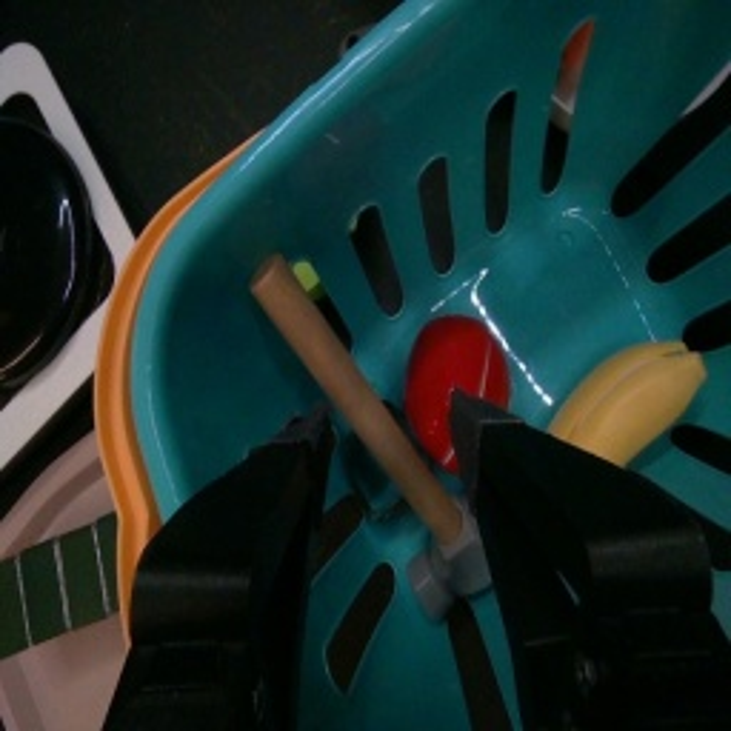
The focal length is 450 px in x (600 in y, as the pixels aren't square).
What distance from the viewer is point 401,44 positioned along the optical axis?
0.13 m

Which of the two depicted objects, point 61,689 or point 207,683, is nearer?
point 207,683

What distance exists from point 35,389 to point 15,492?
0.168 feet

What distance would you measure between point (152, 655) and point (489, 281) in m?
0.20

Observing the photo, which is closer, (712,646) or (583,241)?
(712,646)

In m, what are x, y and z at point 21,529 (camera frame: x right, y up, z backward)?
(-0.200, -0.072, -0.256)

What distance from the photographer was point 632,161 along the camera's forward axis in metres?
0.21

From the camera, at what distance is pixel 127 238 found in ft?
0.82

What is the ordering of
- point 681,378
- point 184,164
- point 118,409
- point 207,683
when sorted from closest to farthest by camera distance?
1. point 207,683
2. point 118,409
3. point 681,378
4. point 184,164

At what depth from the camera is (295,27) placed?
0.27m

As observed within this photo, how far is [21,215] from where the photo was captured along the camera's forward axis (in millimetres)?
245

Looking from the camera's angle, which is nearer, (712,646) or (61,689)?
(712,646)

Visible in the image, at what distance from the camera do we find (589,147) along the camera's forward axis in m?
0.21

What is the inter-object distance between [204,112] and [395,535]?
0.717ft

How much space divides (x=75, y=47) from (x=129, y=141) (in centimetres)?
6.9

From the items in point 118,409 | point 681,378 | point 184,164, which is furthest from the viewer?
point 184,164

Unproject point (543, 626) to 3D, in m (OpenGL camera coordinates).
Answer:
(0.040, -0.045, -0.102)

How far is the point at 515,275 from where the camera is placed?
234 millimetres

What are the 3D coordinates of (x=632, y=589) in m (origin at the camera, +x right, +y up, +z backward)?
(0.042, -0.027, -0.070)

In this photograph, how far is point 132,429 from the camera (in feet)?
0.42

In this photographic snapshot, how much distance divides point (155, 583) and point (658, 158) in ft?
0.76

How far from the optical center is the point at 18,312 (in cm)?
24.1

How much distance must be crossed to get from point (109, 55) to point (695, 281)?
350mm
